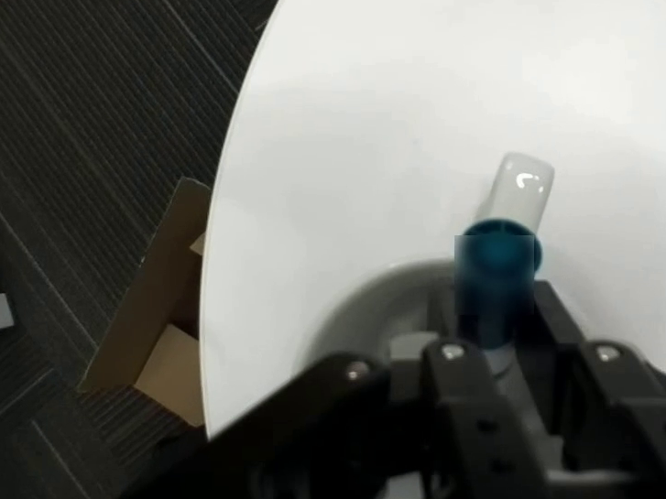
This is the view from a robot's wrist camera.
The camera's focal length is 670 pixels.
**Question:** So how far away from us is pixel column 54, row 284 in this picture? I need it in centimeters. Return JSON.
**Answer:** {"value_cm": 110.4}

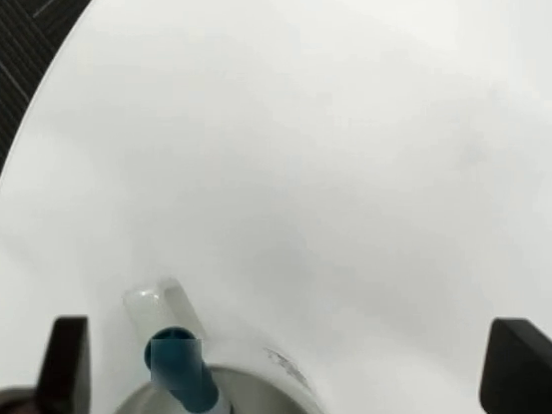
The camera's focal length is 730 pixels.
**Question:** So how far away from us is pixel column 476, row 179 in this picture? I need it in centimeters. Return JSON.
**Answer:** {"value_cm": 34.3}

